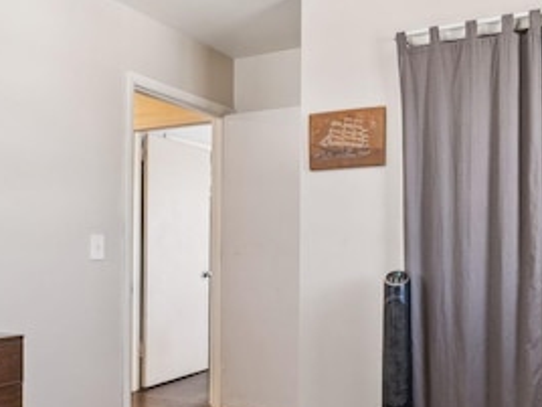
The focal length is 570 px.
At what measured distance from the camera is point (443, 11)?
8.76ft

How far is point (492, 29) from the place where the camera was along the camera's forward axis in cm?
246

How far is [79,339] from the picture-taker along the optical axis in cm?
317

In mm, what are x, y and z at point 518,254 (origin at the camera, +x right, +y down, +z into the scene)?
(1061, 215, 2278)

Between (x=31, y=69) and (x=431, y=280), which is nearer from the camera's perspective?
(x=431, y=280)

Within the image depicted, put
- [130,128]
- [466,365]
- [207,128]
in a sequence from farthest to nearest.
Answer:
[207,128] → [130,128] → [466,365]

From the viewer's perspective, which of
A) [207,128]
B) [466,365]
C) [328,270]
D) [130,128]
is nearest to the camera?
[466,365]

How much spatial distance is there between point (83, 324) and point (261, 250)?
1235 millimetres

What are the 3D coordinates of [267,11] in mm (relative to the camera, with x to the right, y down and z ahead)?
(17, -1102, 3475)

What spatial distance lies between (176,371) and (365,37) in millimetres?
3370

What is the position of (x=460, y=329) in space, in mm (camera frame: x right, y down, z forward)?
(849, 562, 2406)

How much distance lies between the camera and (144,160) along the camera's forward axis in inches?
193

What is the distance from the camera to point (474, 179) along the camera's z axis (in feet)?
7.94

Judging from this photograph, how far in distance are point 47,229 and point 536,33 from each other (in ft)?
8.11

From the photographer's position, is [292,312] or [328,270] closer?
[328,270]

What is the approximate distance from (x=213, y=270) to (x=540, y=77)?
2.62 metres

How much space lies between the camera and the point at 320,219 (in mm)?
2969

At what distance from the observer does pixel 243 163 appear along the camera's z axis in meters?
4.09

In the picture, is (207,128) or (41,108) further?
(207,128)

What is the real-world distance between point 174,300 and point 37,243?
216 cm

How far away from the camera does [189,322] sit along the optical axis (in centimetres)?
519

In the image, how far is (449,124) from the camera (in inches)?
99.0

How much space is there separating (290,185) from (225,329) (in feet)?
3.67
